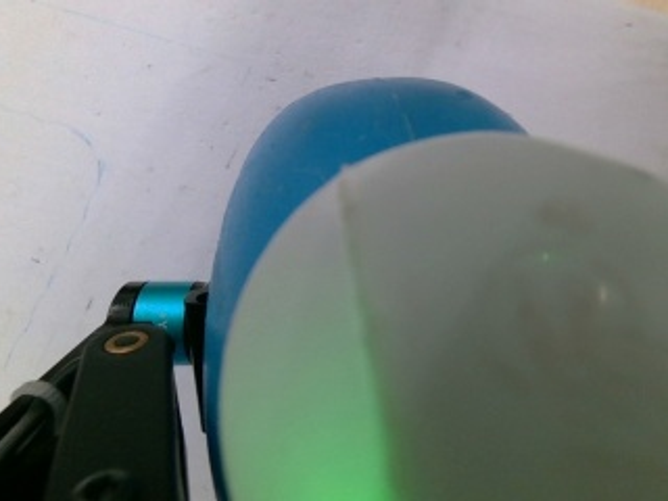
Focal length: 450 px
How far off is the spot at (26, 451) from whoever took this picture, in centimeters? I'd say 6.6 centimeters.
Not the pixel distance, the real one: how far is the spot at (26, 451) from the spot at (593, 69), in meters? Just about 0.310 meters.
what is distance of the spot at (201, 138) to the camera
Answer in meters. Close to 0.257 meters.
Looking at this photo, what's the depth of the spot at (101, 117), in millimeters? Looks like 262 millimeters.
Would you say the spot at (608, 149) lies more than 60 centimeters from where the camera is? No.
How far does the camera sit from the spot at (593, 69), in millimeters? It's about 262 millimeters away.
